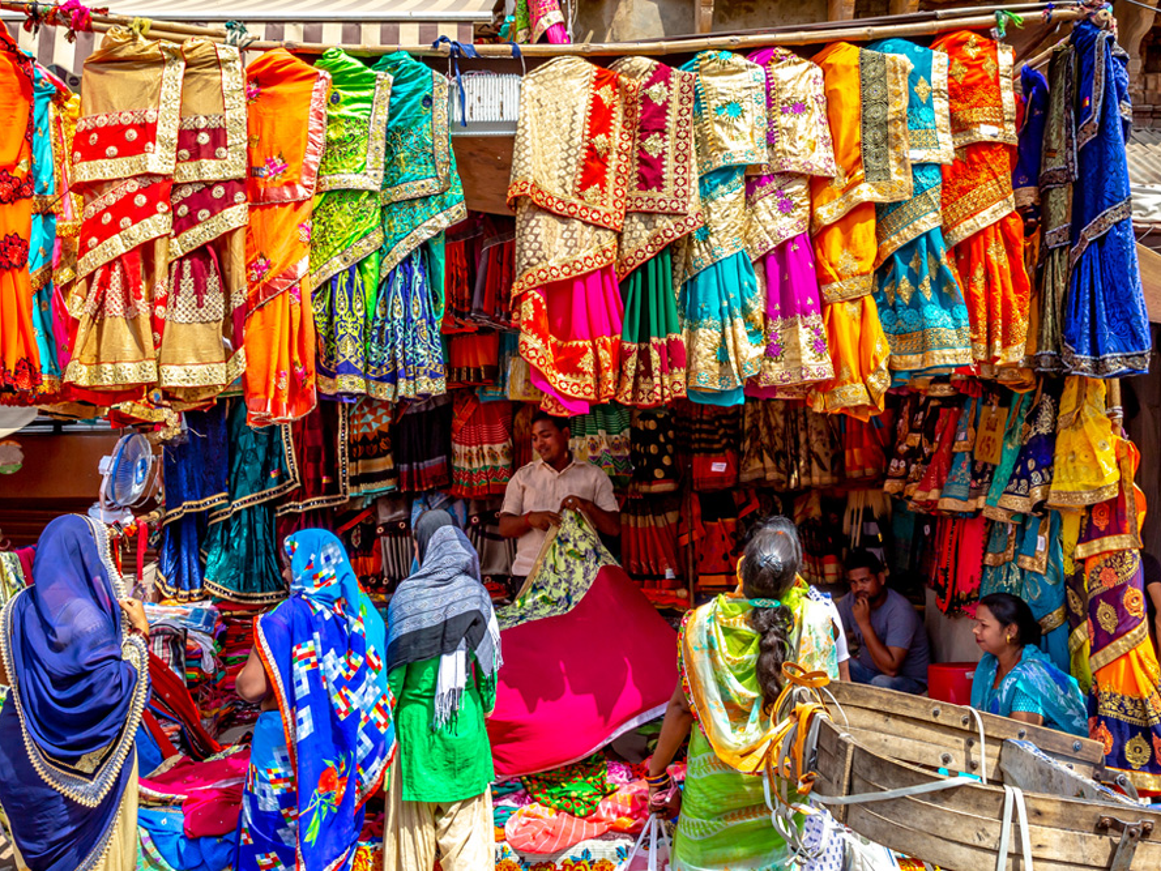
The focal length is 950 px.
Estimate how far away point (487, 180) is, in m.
4.367
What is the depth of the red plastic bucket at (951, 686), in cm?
476.6
